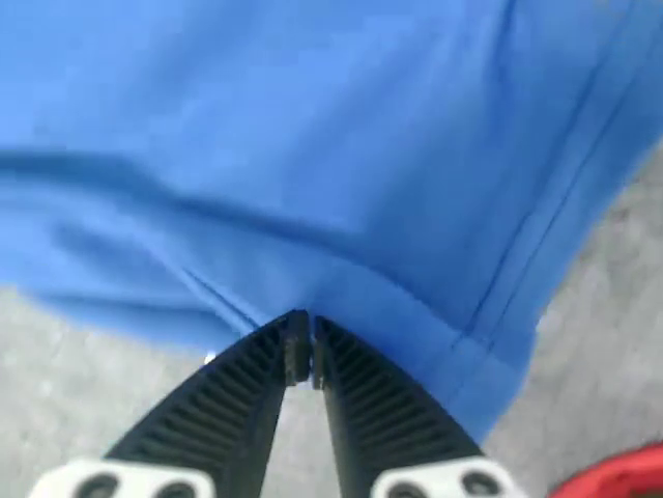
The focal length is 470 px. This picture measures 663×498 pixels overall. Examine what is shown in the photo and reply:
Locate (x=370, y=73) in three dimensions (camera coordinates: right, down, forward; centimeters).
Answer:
(0.7, -4.2, 11.1)

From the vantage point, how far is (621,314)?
0.15m

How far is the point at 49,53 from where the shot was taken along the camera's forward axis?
0.381 feet

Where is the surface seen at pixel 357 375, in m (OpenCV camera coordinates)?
(0.004, 0.028, 0.106)

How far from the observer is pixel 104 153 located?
0.422 ft

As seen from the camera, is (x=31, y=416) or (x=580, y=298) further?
(x=31, y=416)

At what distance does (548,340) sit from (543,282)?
0.03 meters

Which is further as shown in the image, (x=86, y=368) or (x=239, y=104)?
(x=86, y=368)

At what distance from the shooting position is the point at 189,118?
12.2 centimetres

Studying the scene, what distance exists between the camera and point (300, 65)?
11.3cm

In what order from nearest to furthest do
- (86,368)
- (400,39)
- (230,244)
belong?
(400,39) < (230,244) < (86,368)

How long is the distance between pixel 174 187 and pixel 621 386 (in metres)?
0.16

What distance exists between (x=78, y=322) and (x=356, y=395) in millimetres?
123

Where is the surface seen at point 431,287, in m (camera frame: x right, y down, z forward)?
(0.027, 0.012, 0.143)

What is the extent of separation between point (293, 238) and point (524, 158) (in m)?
0.07

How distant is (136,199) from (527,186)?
0.356 ft

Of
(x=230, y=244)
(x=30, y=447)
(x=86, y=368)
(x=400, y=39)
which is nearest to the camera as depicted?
(x=400, y=39)

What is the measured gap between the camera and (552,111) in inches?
4.46

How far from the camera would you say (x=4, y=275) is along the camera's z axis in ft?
0.51

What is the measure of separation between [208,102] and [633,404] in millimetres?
177

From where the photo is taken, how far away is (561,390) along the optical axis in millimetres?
171

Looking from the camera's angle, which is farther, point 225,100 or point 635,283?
point 635,283

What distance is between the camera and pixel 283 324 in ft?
0.41
